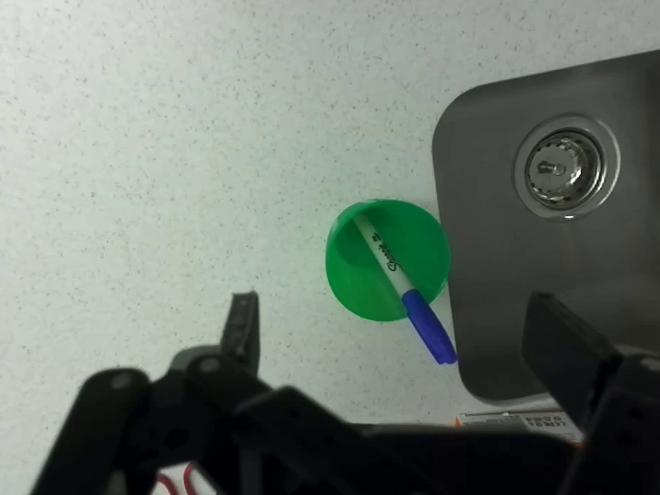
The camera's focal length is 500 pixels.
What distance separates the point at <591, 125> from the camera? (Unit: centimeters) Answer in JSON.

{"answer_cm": 39.3}

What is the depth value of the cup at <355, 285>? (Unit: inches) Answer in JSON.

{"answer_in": 13.2}

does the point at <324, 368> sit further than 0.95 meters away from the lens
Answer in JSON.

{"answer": false}

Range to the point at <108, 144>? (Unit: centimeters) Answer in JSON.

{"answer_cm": 35.3}

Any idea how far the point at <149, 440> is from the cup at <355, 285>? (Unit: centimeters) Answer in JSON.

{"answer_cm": 23.5}

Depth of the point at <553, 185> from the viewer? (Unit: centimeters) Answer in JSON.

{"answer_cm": 40.1}

